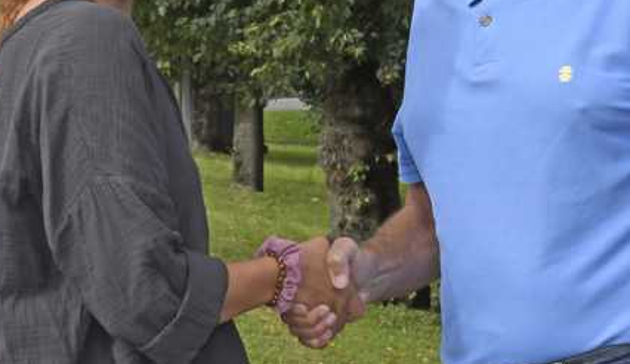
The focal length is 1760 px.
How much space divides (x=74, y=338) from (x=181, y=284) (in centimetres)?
18

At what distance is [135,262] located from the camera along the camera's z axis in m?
2.42

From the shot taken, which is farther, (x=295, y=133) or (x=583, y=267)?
(x=295, y=133)

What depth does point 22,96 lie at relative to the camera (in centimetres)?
249

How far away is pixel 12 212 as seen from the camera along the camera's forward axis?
8.33ft

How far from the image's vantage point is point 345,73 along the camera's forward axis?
55.0 ft

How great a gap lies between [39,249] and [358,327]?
11.9 metres

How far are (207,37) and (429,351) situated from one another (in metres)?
5.18

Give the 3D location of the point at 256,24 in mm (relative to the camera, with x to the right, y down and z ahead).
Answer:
(-531, -1435, 15982)

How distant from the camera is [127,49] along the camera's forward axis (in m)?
2.48

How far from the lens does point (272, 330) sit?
12289 millimetres

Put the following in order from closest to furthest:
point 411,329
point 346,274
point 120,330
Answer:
point 120,330 → point 346,274 → point 411,329

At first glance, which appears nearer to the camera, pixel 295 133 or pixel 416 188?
pixel 416 188

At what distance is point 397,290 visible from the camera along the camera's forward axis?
3.31 metres

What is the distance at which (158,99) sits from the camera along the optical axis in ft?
8.30

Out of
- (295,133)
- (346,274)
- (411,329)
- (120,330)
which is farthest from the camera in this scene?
(295,133)

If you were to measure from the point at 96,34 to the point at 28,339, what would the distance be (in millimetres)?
457

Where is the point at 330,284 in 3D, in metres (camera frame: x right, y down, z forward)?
(0.03, 0.18, 3.09)

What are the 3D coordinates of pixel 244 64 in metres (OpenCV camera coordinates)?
(-0.81, -1.35, 20.17)

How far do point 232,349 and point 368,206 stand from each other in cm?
1408

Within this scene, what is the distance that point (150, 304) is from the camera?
2.43m

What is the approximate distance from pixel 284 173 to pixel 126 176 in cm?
3339

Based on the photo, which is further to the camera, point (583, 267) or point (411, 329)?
point (411, 329)
